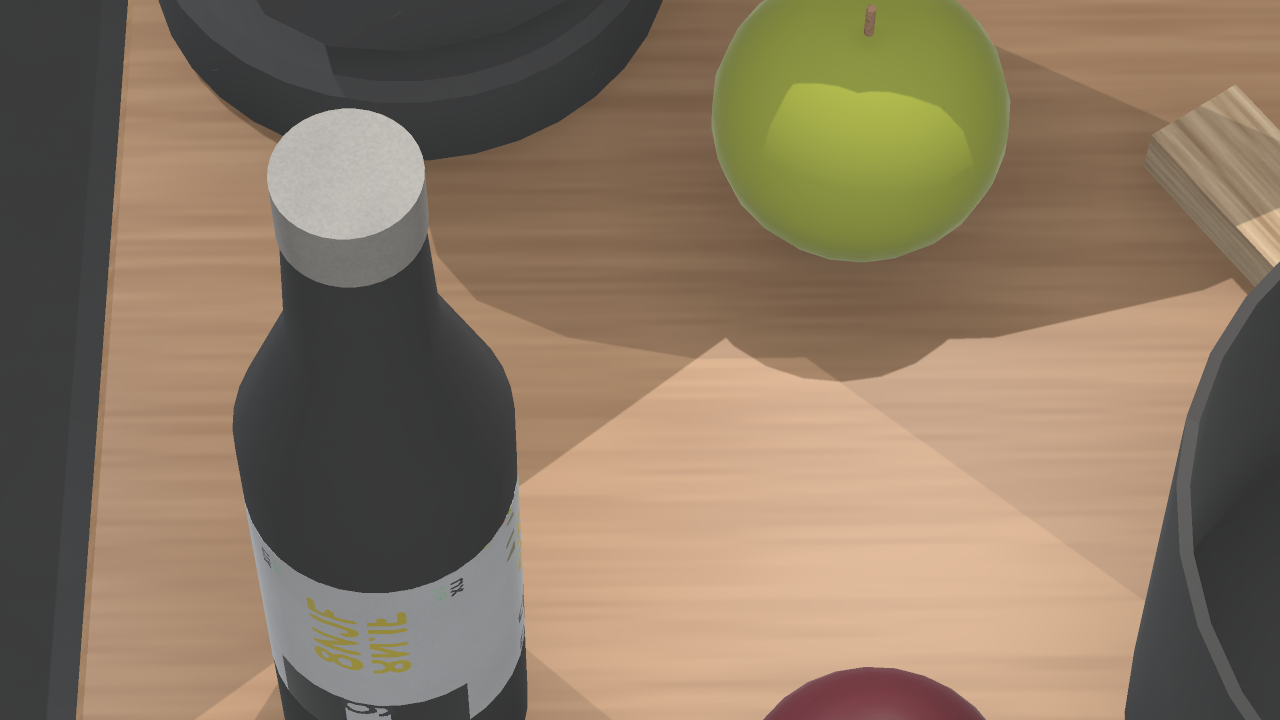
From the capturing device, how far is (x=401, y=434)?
2.375ft

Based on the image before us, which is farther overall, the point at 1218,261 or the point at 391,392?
the point at 1218,261

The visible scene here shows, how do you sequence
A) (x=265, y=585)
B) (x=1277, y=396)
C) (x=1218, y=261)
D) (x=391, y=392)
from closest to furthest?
1. (x=391, y=392)
2. (x=265, y=585)
3. (x=1277, y=396)
4. (x=1218, y=261)

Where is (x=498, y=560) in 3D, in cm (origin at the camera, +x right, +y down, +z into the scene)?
(-3.1, 4.4, 77.9)

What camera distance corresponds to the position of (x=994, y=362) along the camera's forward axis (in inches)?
36.42

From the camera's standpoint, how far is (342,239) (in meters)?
0.669

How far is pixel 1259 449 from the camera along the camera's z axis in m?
0.883

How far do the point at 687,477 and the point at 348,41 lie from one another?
14.2 cm

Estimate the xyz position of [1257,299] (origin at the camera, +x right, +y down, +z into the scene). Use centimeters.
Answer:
(13.9, -1.4, 80.0)

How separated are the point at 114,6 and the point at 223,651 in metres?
1.098

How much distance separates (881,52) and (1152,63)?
0.118 m

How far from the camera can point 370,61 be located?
0.930m

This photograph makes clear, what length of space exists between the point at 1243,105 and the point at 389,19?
229mm

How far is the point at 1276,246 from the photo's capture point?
0.926 m

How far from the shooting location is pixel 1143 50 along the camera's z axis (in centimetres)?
97.7

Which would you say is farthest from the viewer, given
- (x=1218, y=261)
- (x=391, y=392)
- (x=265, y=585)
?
(x=1218, y=261)

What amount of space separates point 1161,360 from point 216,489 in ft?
0.809

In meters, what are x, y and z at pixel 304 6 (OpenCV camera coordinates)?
(-0.085, -0.089, 0.900)

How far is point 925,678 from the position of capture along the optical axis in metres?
0.820

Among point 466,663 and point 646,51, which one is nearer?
point 466,663

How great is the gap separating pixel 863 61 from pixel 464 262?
0.125 metres

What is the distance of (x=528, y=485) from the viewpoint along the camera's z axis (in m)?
0.905
